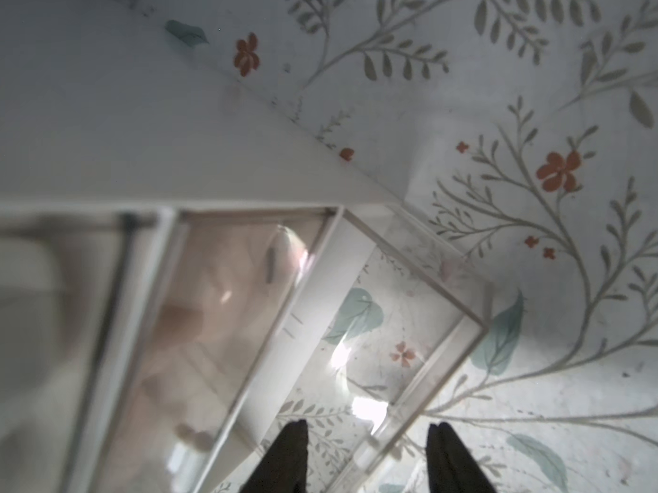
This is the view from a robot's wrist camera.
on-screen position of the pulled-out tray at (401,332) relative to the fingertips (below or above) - above
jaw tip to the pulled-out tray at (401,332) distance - 48 millimetres
